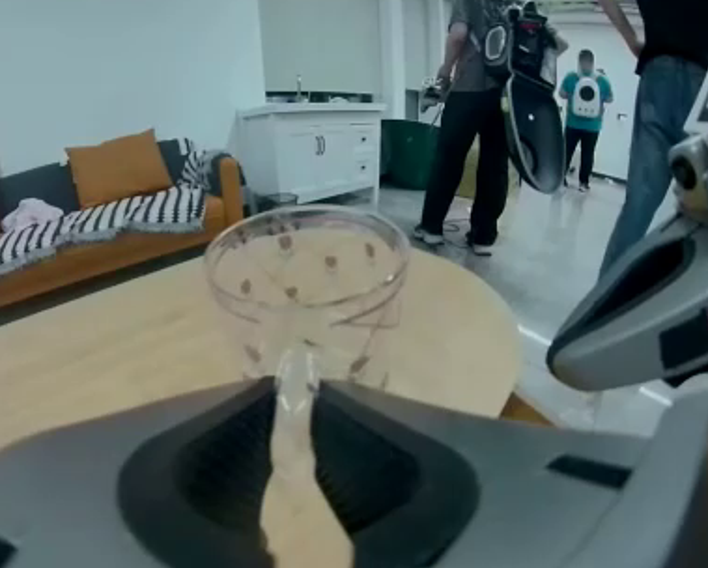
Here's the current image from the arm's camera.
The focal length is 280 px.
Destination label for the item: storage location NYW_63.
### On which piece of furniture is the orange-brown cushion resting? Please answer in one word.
Sofa

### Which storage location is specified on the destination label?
The specified storage location is NYW_63.

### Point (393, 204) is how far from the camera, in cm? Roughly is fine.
237

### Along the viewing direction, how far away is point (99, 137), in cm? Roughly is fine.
106

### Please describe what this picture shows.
A gripper holds the clear stem of a transparent vessel with small brown markings above a light wooden table, in a room with a sofa, a white cabinet and several people standing in the background.

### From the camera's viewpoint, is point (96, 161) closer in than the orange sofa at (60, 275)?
no

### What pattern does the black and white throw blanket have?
Stripes

